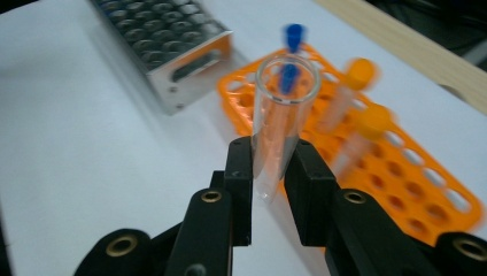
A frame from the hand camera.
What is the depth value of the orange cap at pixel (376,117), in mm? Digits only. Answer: 144
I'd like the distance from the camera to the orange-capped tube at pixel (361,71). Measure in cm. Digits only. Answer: 16.3
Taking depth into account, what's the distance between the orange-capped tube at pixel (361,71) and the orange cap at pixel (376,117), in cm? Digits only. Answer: 3.7
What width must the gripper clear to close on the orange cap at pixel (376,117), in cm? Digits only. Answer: 2.0
